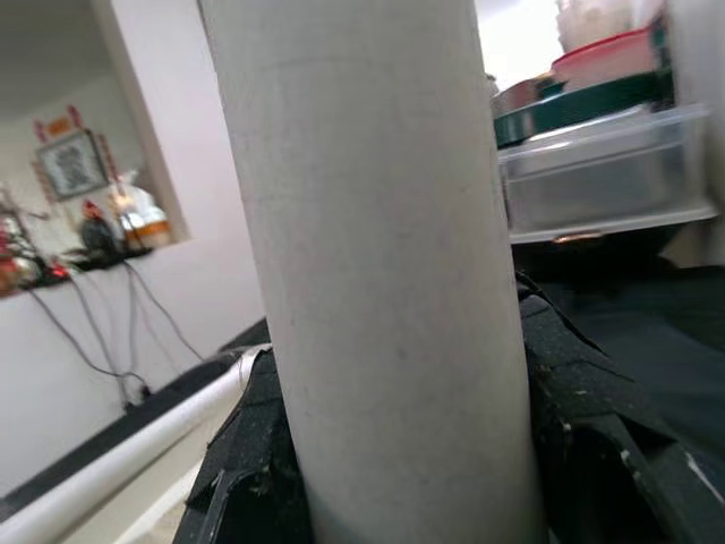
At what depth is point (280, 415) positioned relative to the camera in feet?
0.22

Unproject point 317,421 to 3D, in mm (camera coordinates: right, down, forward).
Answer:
(-6, 21, 60)

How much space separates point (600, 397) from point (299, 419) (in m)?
0.04

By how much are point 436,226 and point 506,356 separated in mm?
21

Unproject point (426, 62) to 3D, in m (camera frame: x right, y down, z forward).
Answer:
(0.007, -0.024, 0.056)

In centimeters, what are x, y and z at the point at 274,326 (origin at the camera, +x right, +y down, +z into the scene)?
(-1.2, 0.9, 6.3)

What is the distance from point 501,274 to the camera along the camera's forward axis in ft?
0.20

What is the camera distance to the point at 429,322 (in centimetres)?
5.6

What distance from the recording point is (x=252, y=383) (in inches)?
2.93

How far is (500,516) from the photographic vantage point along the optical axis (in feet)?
0.20

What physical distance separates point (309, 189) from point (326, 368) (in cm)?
2.2

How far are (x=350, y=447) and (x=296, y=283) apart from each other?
0.02 meters

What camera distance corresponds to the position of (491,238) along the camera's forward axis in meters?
0.06

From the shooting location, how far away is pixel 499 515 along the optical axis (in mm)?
61

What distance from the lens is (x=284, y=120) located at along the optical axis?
0.183 feet

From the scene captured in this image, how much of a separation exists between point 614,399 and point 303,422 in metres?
0.04

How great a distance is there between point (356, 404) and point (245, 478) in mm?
17

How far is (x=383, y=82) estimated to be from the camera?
54 millimetres
